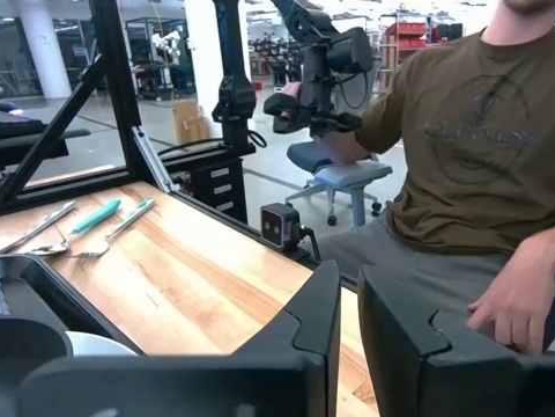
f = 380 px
Question: What is the depth value of the spot at pixel x=537, y=197 (inches)? Format: JSON
Answer: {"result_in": 21.1}

Question: How much is the distance from the spot at pixel x=537, y=197 to the seated person at x=496, y=174 (inches)? Format: JSON
Answer: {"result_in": 2.7}

Question: How far is the seated person at x=496, y=174 from me, looking through this camera (inches)? Format: JSON
Answer: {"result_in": 21.9}

Question: i need the depth for the spot at pixel x=459, y=257
(in inches) Format: JSON
Answer: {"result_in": 24.0}

Question: Depth estimate for the spot at pixel x=446, y=291, please. (in inches) Format: JSON
Answer: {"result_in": 22.0}

